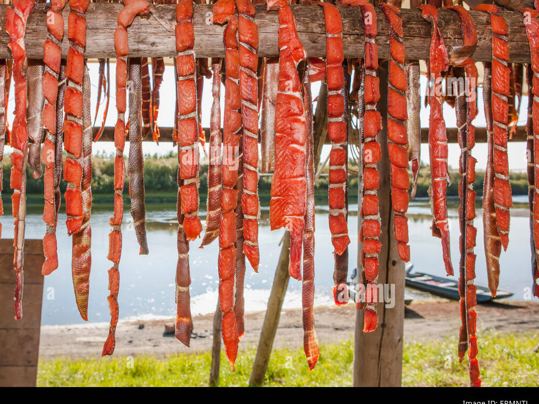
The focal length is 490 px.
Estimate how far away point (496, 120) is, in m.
0.93
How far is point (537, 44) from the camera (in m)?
0.93
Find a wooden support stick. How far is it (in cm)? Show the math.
Location: (392, 275)
Edges: (378, 385), (386, 65)
Span in the image = sqrt((386 - 378)**2 + (385 - 65)**2) = 320 px
True span ~ 91.2 cm
Distance from the camera = focal length * true span / span in the image = 490 * 91.2 / 320 = 139.7 cm
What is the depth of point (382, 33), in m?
0.92
